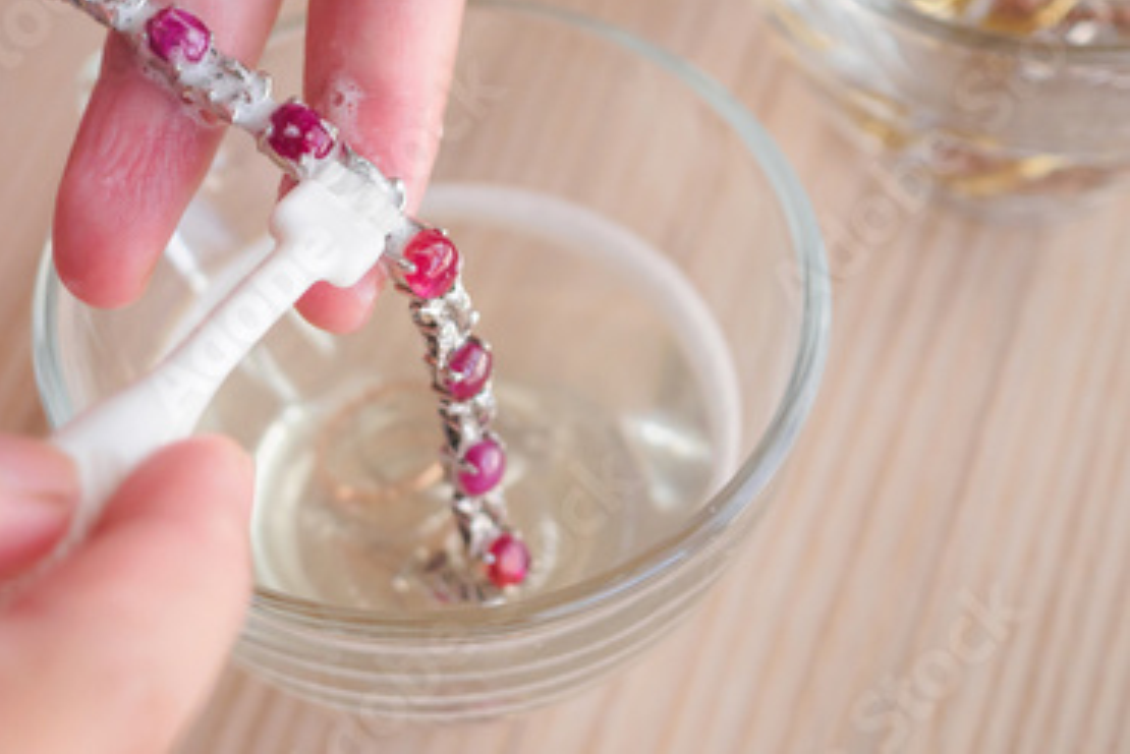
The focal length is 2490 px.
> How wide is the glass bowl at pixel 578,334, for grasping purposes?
9.8 cm wide.
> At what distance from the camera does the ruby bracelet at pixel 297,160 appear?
I'd estimate 28.5 cm.
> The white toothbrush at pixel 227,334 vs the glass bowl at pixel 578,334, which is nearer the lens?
It's the white toothbrush.
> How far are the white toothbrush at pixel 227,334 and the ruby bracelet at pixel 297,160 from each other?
approx 3.5 cm
